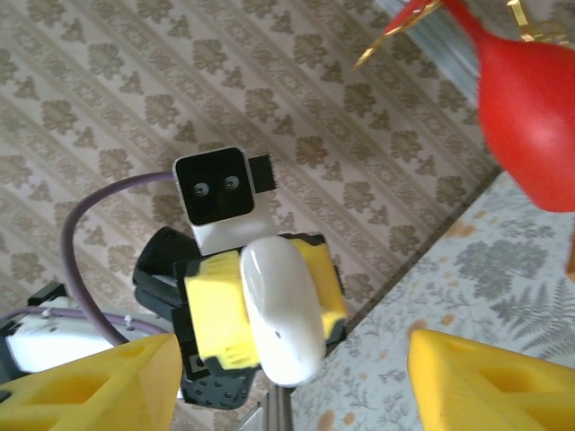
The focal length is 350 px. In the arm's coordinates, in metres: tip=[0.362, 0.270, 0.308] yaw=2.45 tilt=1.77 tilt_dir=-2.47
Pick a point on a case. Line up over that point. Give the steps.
Case: pixel (283, 310)
Spot straight below the gripper: below the image
Error right in the image ≈ 0.003 m
Error up in the image ≈ 0.009 m
Image right, in the arm's axes = (cos(yaw), sin(yaw)) = (cos(2.45), sin(2.45)) = (-0.770, 0.638)
Image up, in the arm's axes = (-sin(yaw), cos(yaw)) = (-0.638, -0.770)
Move = error right × image right + error up × image up = 0.003 × (-0.770, 0.638) + 0.009 × (-0.638, -0.770) = (-0.008, -0.005) m
Goal = tip + move = (0.362, 0.270) + (-0.008, -0.005) = (0.354, 0.265) m
Length of the move = √((-0.008)² + (-0.005)²) = 0.009 m
Lined up to begin with (within 0.02 m)? 0.009 < 0.02, so yes
